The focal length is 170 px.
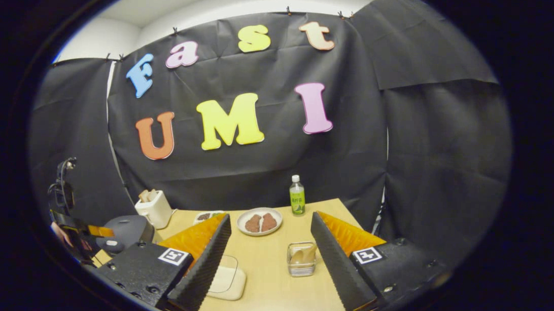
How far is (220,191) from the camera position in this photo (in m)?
0.868

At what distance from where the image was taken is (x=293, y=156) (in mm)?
862

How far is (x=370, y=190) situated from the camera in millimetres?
905

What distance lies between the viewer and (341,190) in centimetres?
90.6

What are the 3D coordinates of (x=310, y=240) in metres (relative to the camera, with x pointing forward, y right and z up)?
(0.505, 0.124, -0.347)

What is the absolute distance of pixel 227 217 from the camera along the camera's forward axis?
136 millimetres

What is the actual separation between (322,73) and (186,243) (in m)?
0.987

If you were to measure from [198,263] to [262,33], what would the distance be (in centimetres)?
116.3

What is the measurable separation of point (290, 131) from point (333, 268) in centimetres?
79.9

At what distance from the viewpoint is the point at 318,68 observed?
31.40 inches

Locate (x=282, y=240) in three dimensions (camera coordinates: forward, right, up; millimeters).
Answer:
(531, 26, -360)

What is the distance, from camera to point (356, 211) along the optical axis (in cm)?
93.7

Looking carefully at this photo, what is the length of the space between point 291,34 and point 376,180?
46.41 inches

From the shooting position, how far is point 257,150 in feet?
2.803

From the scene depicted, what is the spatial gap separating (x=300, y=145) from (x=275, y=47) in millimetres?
681

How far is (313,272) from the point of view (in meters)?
0.336

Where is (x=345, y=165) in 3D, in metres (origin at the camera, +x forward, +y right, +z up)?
(0.878, 0.397, -0.069)

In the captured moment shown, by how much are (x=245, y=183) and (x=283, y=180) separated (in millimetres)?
210
